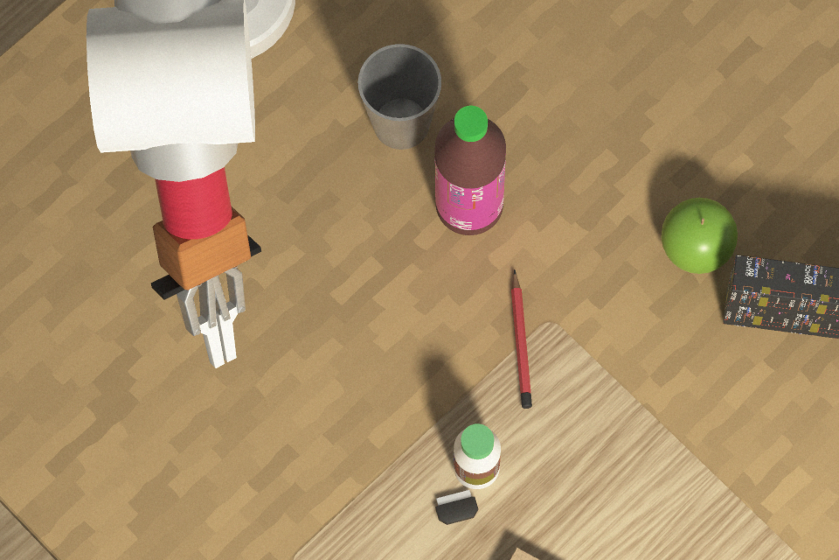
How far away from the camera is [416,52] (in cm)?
277.3

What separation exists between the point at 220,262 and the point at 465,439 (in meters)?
0.41

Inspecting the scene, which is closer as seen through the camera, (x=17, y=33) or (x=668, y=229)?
(x=668, y=229)

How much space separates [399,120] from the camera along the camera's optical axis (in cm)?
274.7

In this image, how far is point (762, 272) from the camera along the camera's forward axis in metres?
2.70

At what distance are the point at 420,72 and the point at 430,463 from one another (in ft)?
1.23

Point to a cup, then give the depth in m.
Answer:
[399, 94], 2.851 m

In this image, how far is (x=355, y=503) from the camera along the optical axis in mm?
2727

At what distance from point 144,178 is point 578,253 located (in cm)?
42.7

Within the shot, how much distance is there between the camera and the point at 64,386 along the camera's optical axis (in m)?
2.77

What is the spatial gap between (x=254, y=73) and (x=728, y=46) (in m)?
0.47

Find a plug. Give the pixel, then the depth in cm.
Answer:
(456,507), 271.5 cm

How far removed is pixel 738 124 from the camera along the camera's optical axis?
2851mm

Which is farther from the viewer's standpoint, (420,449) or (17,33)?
(17,33)

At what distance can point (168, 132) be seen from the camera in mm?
2201

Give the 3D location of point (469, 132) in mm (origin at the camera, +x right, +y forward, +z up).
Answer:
(45, 2626, 132)

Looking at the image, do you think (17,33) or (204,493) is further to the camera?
(17,33)

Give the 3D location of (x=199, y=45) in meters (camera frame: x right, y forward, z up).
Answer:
(-0.164, 2.180, 0.175)

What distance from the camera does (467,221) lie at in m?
2.78
